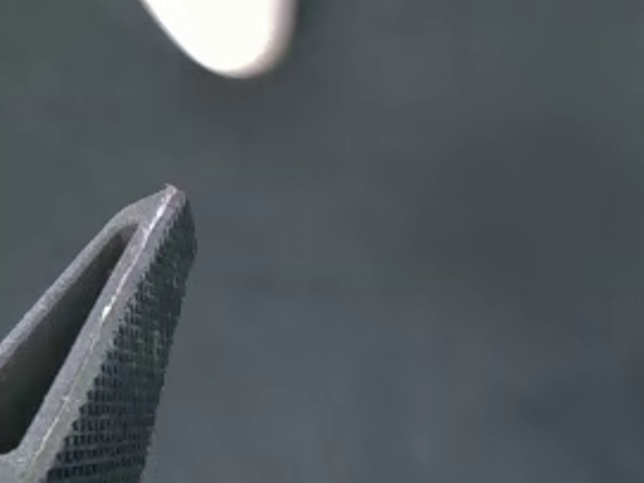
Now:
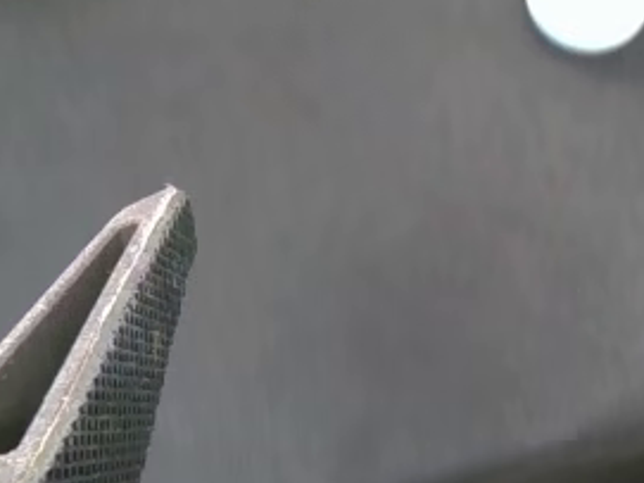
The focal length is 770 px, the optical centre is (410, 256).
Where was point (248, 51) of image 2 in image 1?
[457, 187]
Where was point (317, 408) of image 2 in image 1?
out of view
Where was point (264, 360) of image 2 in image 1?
out of view
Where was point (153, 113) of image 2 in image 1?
[361, 248]
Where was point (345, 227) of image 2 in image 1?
[538, 406]
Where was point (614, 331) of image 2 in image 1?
out of view
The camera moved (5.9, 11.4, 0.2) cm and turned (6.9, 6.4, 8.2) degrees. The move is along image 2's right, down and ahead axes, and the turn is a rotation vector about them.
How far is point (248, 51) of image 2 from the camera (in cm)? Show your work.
Match in image 1: (457, 187)
Lens distortion: small
With the camera's turn undone = (457, 187) rotated by (-6.9, -6.4, -8.2) degrees = (367, 280)
Disparity in y = 280 - 51 = 229 px
Pixels from centre = 280 - 256 = 24 px
Depth = (focal length * move down - pixels from centre * move ahead) / disparity = (770 * 11.4 - 24 * 0.2) / 229 = (8778 - 4.8) / 229 = 8773.2 / 229 = 38.3 cm
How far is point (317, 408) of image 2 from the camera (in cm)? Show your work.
Match in image 1: out of view, so can't triangulate
Depth ~ 29.6 cm
